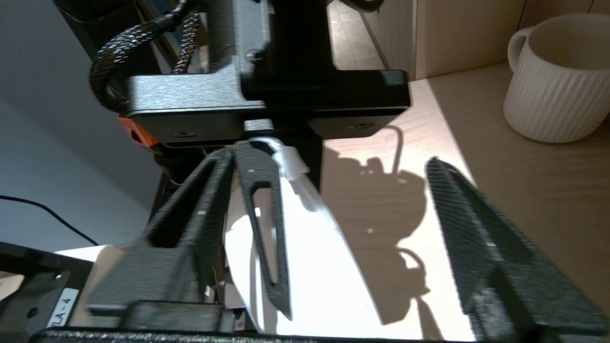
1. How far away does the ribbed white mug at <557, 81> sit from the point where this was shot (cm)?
28.1cm
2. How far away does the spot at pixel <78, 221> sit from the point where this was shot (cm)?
103.3cm
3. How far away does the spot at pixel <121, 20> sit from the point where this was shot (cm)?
34.8cm
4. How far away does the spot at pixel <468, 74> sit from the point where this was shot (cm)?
42.8cm
